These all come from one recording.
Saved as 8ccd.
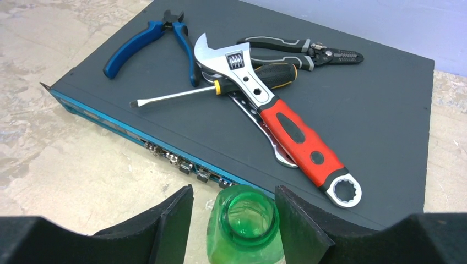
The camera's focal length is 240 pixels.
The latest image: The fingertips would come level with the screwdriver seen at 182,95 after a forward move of 154 millimeters.
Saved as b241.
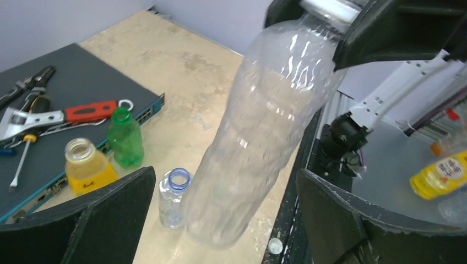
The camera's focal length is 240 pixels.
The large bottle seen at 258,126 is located 41 millimeters from the end effector's fingertips.
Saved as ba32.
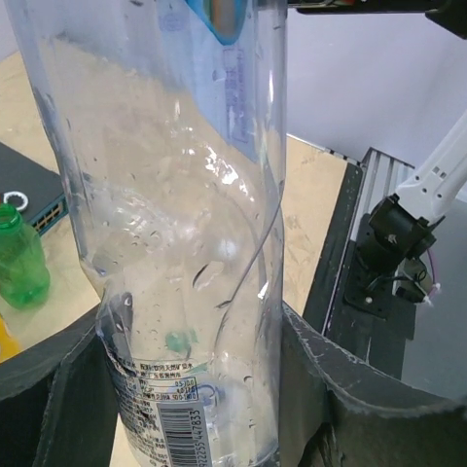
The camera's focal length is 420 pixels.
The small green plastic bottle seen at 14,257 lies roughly 363 millimeters from the fingertips.
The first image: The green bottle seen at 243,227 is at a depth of 133 millimeters.
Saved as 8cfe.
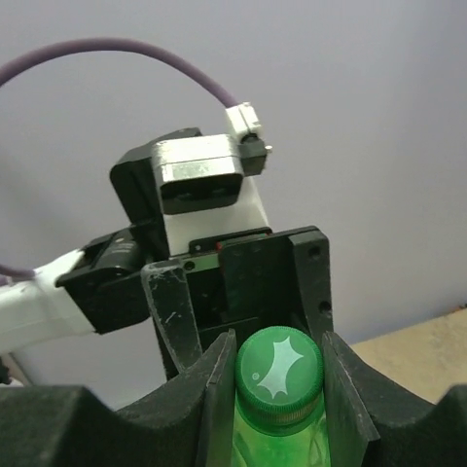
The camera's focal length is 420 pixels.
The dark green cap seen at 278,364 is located 19 millimeters from the end effector's fingertips.
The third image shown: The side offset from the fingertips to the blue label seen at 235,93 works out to 11 millimeters to the right.
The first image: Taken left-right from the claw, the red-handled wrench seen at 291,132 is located 59 millimeters to the right.
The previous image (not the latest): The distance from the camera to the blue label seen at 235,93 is 87 millimeters.
